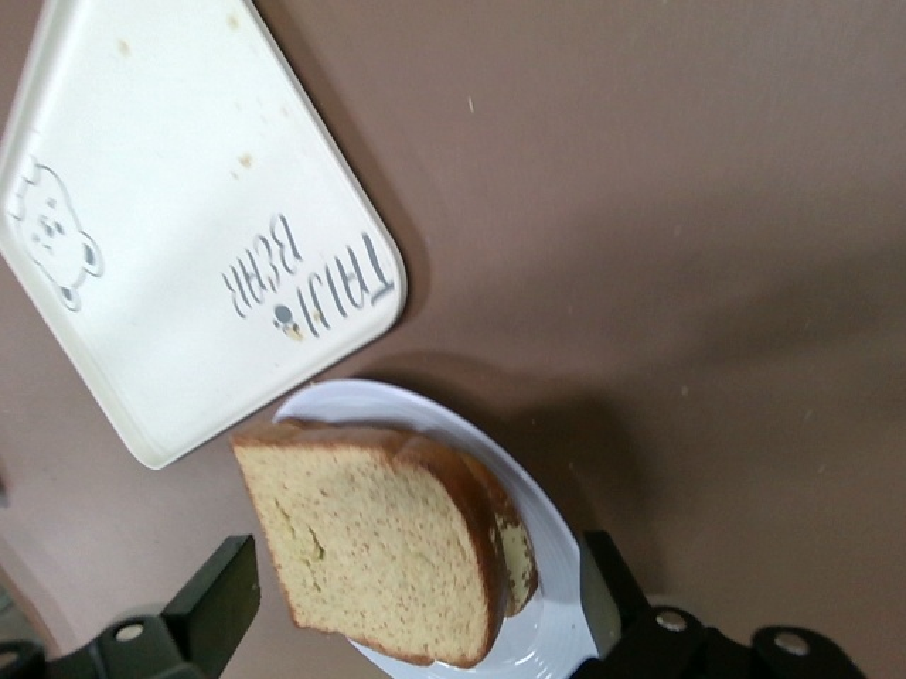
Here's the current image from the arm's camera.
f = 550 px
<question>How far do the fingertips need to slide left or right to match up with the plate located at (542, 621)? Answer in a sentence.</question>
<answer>It comes to 5.5 cm to the right.</answer>
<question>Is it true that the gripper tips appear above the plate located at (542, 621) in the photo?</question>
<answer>Yes.</answer>
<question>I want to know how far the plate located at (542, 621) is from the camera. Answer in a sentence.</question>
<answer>It's about 27.1 cm away.</answer>
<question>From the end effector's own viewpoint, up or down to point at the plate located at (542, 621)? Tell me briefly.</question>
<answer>Down, in the camera frame.</answer>
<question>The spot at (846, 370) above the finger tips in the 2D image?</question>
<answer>Yes.</answer>
